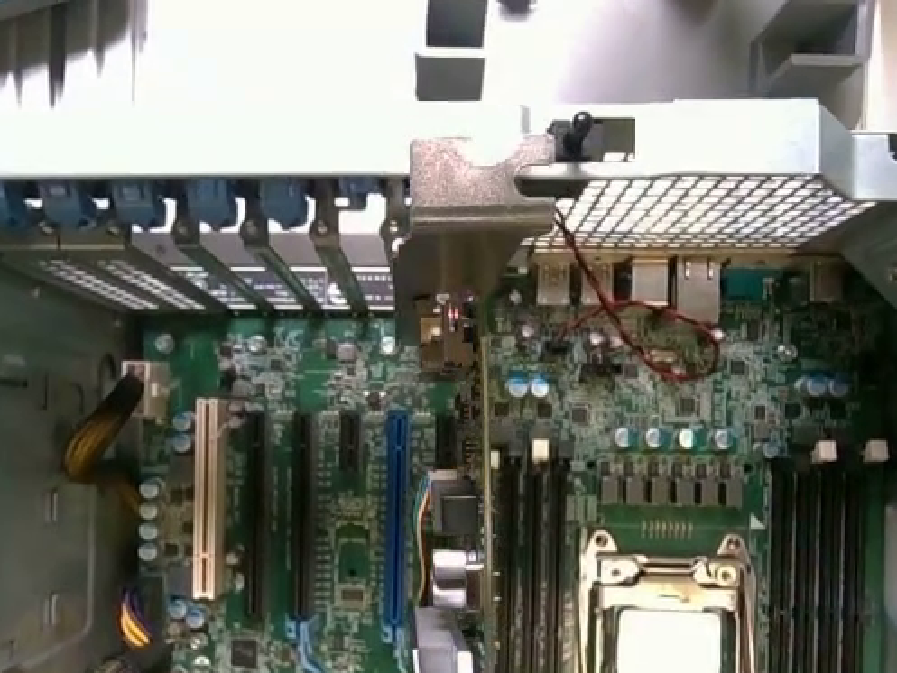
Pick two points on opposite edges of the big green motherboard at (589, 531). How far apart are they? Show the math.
Physical size ≈ 31.7 cm
Edge pixels: (143, 522), (878, 537)
Size in the image = √((878 - 143)² + (537 - 522)²) = 735 px
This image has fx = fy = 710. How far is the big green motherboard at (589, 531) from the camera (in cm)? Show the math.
Depth = focal length × physical size / size in the image = 710 × 31.7 / 735 = 30.6 cm
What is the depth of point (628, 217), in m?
0.235
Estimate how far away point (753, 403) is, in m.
0.303
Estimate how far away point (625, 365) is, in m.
0.306
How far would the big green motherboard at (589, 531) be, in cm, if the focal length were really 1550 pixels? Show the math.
Depth = focal length × physical size / size in the image = 1550 × 31.7 / 735 = 66.9 cm
